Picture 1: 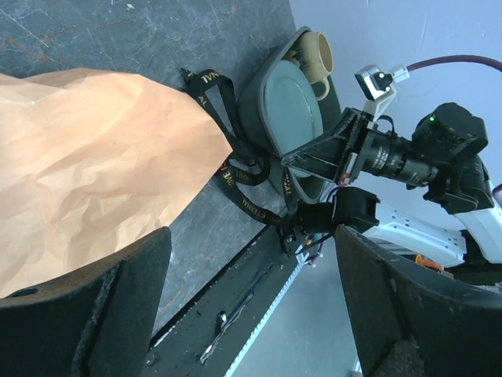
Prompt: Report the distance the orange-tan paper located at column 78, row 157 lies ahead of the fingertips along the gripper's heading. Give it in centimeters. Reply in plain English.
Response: About 8.3cm, forward only.

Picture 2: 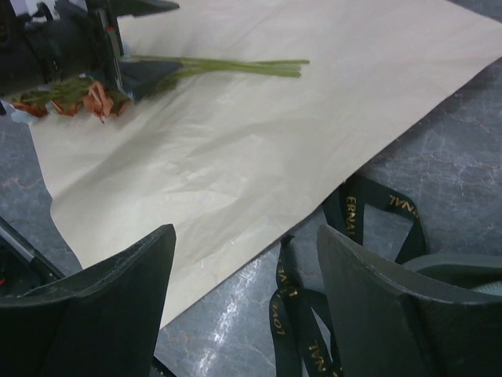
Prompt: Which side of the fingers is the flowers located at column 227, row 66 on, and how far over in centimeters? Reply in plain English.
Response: 2.7cm left, more or less.

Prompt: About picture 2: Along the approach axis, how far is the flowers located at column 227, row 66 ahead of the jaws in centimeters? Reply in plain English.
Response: About 33.6cm.

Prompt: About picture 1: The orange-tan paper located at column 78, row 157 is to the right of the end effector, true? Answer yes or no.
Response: no

